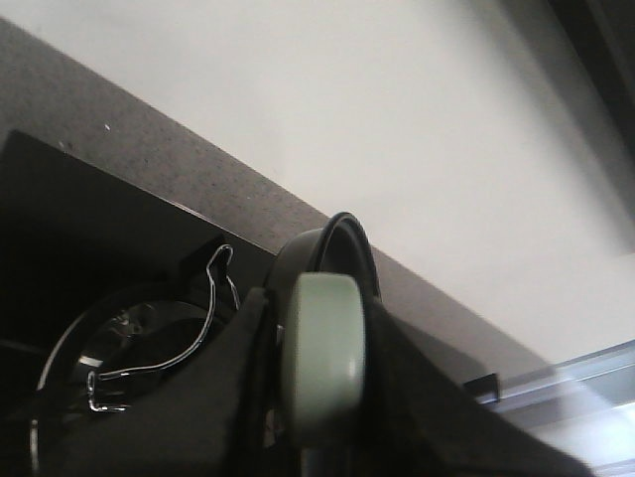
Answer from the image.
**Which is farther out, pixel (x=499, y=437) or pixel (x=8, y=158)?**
pixel (x=8, y=158)

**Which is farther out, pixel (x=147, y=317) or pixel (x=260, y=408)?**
pixel (x=147, y=317)

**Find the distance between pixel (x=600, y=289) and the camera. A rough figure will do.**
about 812 millimeters

